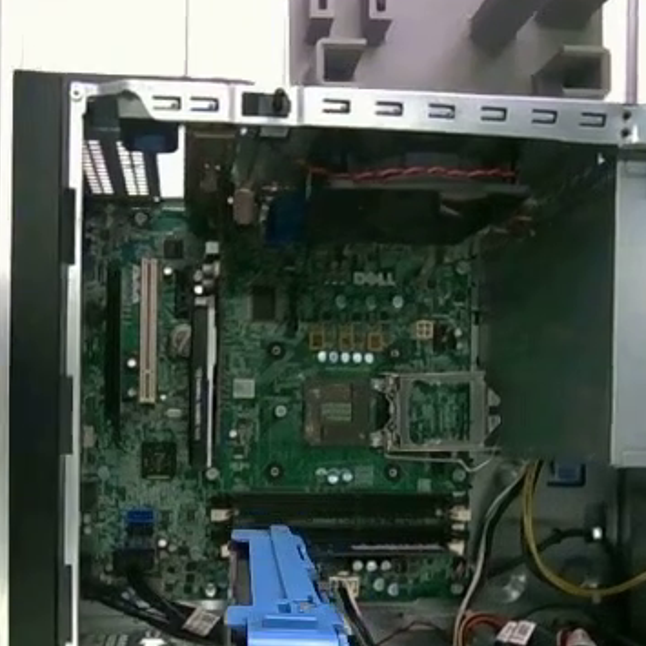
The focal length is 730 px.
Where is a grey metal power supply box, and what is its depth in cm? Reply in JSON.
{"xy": [632, 315], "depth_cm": 31.8}
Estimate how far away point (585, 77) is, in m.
0.444
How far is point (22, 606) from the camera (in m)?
0.284
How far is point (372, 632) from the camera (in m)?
0.460
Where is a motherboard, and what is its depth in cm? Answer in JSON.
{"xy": [292, 383], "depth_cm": 44.9}
